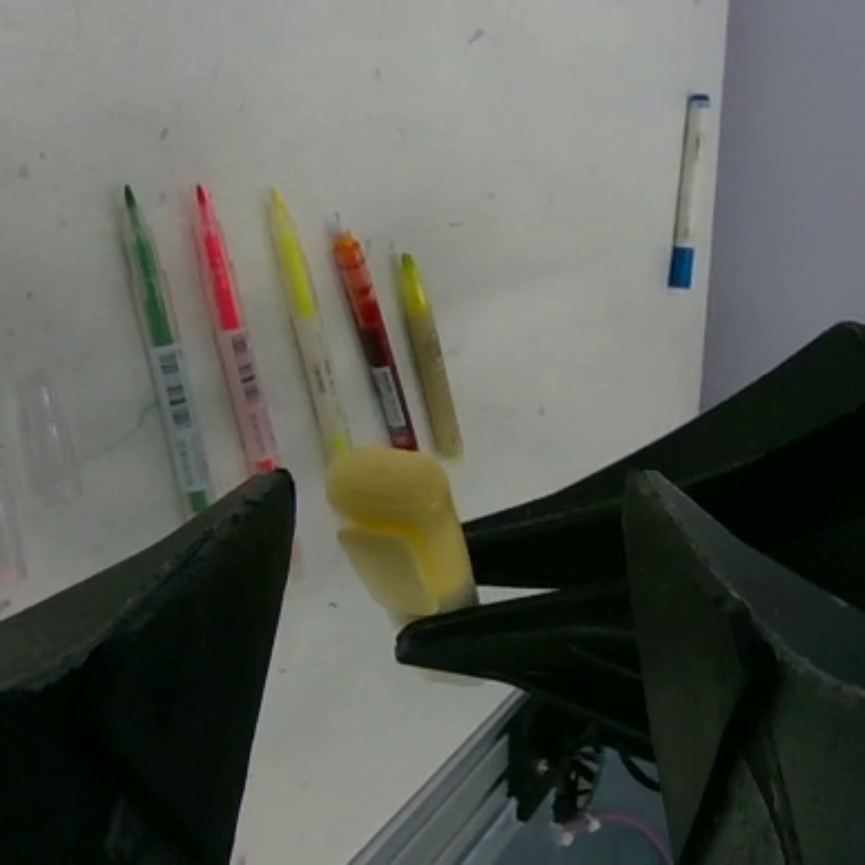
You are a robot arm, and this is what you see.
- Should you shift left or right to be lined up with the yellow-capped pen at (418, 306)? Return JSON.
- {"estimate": "left"}
